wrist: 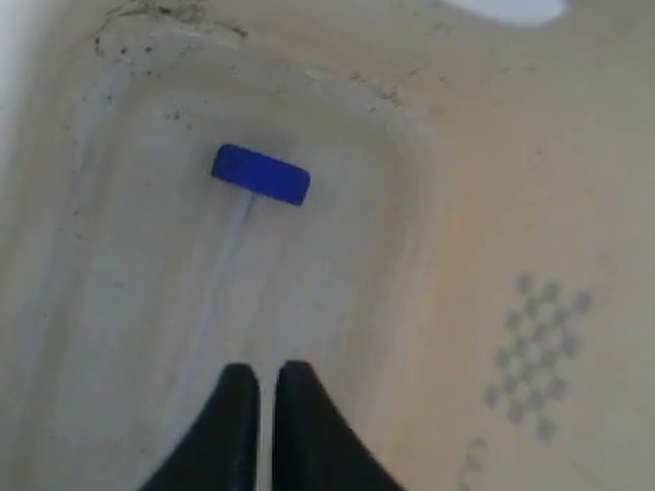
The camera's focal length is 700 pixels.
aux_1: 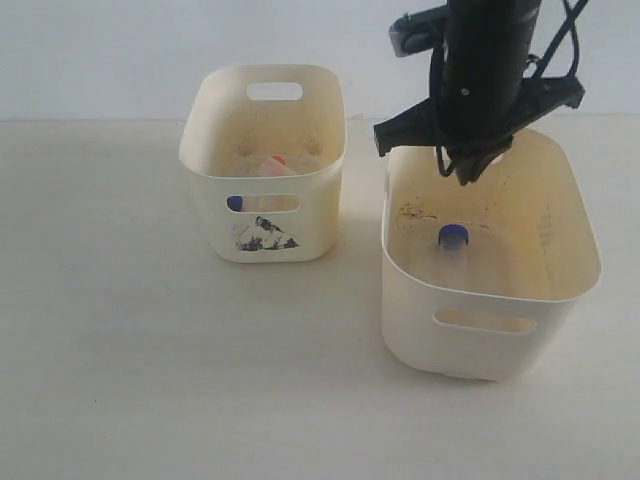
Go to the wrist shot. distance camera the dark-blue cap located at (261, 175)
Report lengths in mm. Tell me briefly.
Around 251 millimeters.
